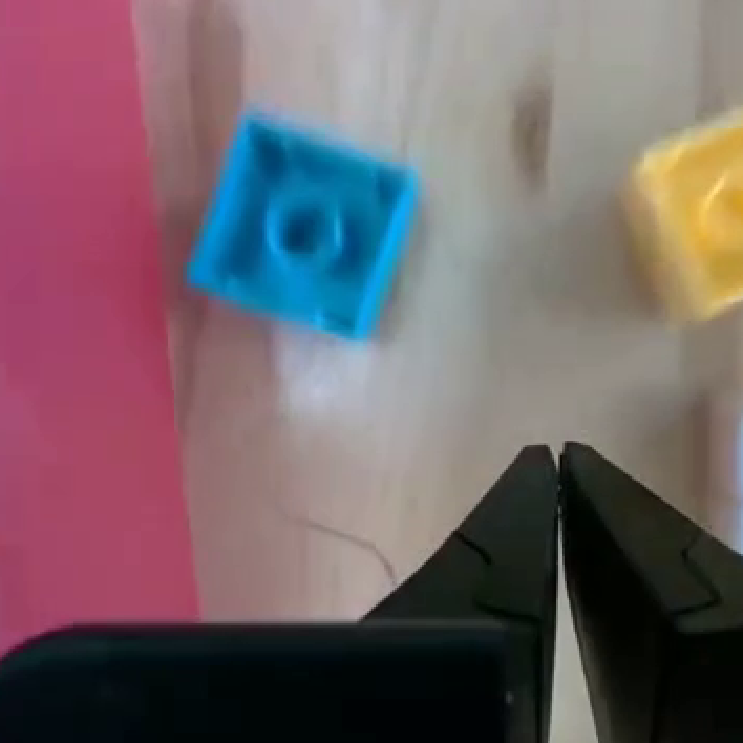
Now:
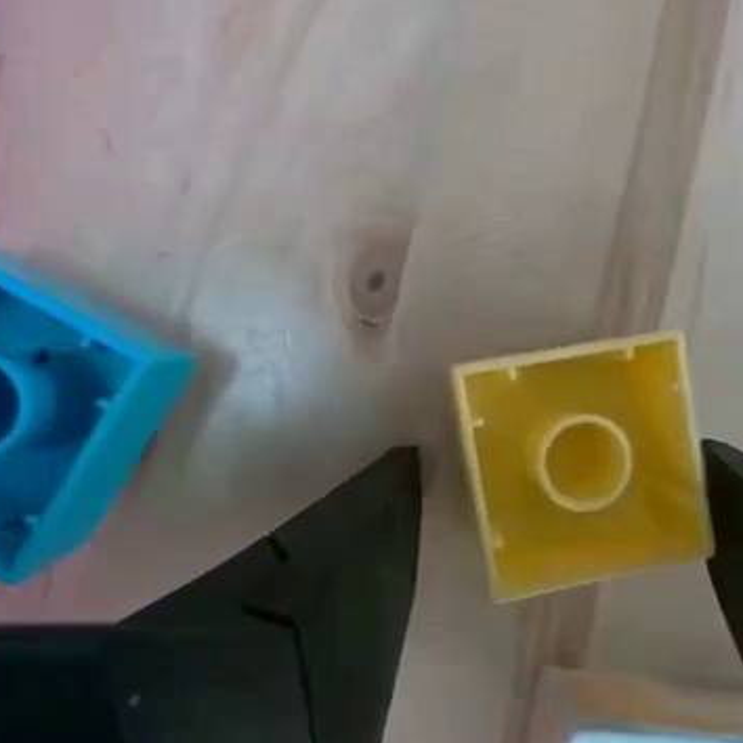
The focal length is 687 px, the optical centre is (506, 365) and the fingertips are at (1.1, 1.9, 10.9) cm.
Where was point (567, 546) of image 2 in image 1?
[735, 275]
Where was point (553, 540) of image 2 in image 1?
[722, 275]
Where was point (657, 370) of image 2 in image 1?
out of view
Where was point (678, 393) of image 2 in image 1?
out of view
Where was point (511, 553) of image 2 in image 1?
[708, 276]
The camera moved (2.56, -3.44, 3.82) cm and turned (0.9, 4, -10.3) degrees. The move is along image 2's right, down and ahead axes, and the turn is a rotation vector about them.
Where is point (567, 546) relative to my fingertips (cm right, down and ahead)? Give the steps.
In image 1: (735, 275)
Lens distortion: small
Without the rotation = (735, 275) rotated by (-0.9, -4, 10.3) degrees = (694, 325)
Parallax in y = 325 - 546 = -221 px
Pixels from centre = 325 - 365 = -40 px
Depth = (focal length * move down - pixels from centre * move ahead) / parallax = (687 * (-3.44) - (-40) * 3.82) / (-221) = (-2363.28 - (-152.8)) / (-221) = -2210.48 / (-221) = 10.0 cm
Right of the camera = (x - centre x) * depth / focal length = (567 - 506) * 10.0 / 687 = 0.9 cm
Down from the camera = (y - centre y) * depth / focal length = (546 - 365) * 10.0 / 687 = 2.6 cm
Offset = (right, down, depth) - fingertips = (0.9, 2.6, 10.0) - (1.1, 1.9, 10.9) = (-0.2, 0.7, -0.9) cm
Is that point where the fingertips would close? yes
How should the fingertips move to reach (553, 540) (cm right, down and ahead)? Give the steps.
In image 1: (722, 275)
Lens distortion: small
Without the rotation = (722, 275) rotated by (-0.9, -4, 10.3) degrees = (682, 323)
Parallax in y = 323 - 540 = -217 px
Pixels from centre = 323 - 365 = -42 px
Depth = (focal length * move down - pixels from centre * move ahead) / parallax = (687 * (-3.44) - (-42) * 3.82) / (-217) = (-2363.28 - (-160.44)) / (-217) = -2202.84 / (-217) = 10.2 cm
Right of the camera = (x - centre x) * depth / focal length = (553 - 506) * 10.2 / 687 = 0.7 cm
Down from the camera = (y - centre y) * depth / focal length = (540 - 365) * 10.2 / 687 = 2.6 cm
Offset = (right, down, depth) - fingertips = (0.7, 2.6, 10.2) - (1.1, 1.9, 10.9) = (-0.4, 0.7, -0.7) cm
Is that point where the fingertips would close? yes
